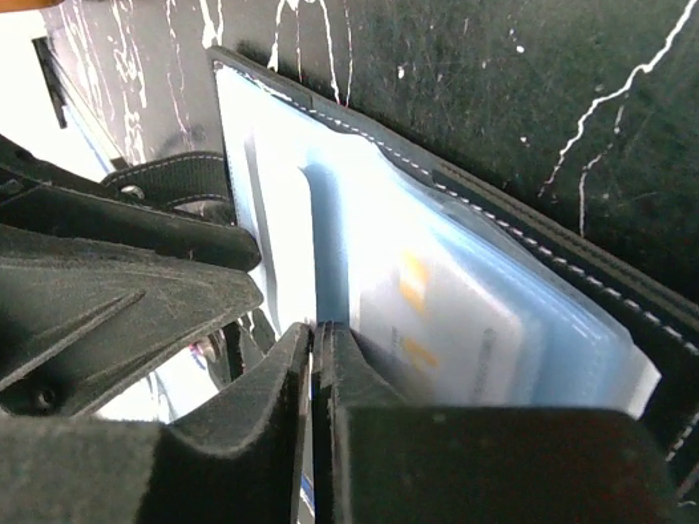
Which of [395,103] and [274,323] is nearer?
[395,103]

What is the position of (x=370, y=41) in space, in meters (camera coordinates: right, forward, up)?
(0.004, 0.106, 0.044)

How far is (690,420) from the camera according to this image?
0.233ft

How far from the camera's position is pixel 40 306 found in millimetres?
148

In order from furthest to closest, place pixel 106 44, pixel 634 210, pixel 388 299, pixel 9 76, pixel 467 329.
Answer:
pixel 9 76, pixel 106 44, pixel 388 299, pixel 467 329, pixel 634 210

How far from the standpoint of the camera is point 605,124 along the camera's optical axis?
0.072m

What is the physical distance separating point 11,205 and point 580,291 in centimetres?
16.4

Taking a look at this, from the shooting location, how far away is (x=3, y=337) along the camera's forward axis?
15.0 centimetres

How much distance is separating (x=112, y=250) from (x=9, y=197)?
0.141 feet

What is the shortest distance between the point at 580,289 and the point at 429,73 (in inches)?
1.83

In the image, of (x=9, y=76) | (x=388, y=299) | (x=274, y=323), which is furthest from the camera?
(x=9, y=76)

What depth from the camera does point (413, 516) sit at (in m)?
0.030

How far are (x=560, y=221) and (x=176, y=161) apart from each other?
0.146 metres

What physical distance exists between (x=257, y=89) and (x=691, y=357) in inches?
4.84

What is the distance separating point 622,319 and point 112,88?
324 millimetres

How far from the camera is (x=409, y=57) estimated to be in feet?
0.323

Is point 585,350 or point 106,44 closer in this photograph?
point 585,350

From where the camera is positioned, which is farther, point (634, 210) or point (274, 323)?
point (274, 323)

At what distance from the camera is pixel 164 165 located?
18.8cm

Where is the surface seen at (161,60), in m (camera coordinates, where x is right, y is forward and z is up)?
(-0.079, 0.220, 0.085)

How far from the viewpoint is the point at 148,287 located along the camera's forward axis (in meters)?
0.153

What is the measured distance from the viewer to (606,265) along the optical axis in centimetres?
7.7

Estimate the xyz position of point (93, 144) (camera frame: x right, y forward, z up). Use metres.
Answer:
(-0.225, 0.456, 0.103)
